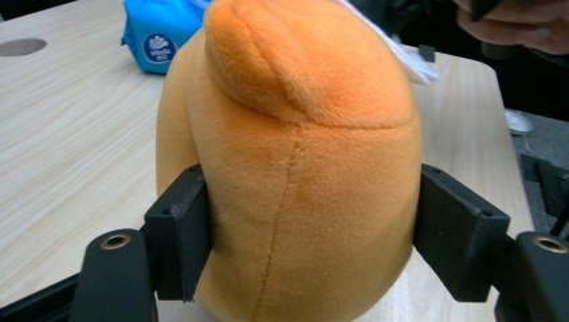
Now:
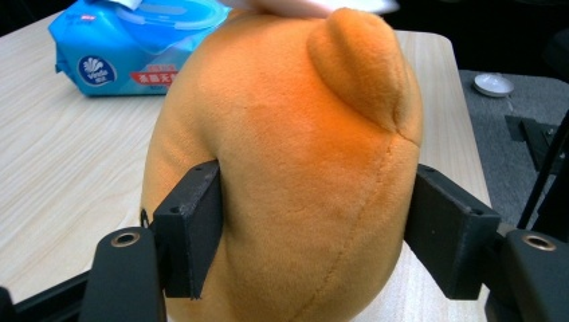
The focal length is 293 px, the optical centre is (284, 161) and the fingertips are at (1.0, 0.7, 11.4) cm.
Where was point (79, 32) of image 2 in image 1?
[152, 11]
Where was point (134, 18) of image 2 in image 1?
[202, 3]
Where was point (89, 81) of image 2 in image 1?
[150, 57]
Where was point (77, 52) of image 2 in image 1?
[145, 29]
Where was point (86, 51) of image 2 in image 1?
[155, 29]
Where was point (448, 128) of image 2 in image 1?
[493, 152]
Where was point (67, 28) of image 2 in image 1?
[142, 6]
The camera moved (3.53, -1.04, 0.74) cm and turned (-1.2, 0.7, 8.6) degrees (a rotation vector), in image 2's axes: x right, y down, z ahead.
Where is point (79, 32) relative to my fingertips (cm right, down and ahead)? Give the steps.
Same point in image 1: (152, 11)
Lens distortion: small
With the camera's turn undone = (152, 11) rotated by (1.2, -0.7, -8.6) degrees = (124, 24)
Shift in x = 124 - 79 = 45 px
Pixels from centre = 124 - 284 = -160 px
Depth = (focal length × move right - pixels from centre × move ahead) / shift = (293 × 3.53 - (-160) × 0.74) / 45 = (1034.29 - (-118.4)) / 45 = 1152.69 / 45 = 25.6 cm
Right of the camera ≈ -18.1 cm
Down from the camera ≈ -11.4 cm
Offset = (right, down, depth) - fingertips = (-18.1, -11.4, 25.6) - (1.0, 0.7, 11.4) = (-19.1, -12.1, 14.2) cm
Would the fingertips close on that exact spot? no
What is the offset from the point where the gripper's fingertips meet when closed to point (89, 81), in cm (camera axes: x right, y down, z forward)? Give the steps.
Same point in image 1: (150, 57)
Lens distortion: small
With the camera's turn undone = (150, 57) rotated by (1.2, -0.7, -8.6) degrees = (130, 71)
Shift in x = 130 - 89 = 41 px
Pixels from centre = 130 - 284 = -154 px
Depth = (focal length × move right - pixels from centre × move ahead) / shift = (293 × 3.53 - (-154) × 0.74) / 41 = (1034.29 - (-113.96)) / 41 = 1148.25 / 41 = 28.0 cm
Right of the camera ≈ -18.9 cm
Down from the camera ≈ -7.8 cm
Offset = (right, down, depth) - fingertips = (-18.9, -7.8, 28.0) - (1.0, 0.7, 11.4) = (-19.9, -8.5, 16.6) cm
Would the fingertips close on that exact spot? no
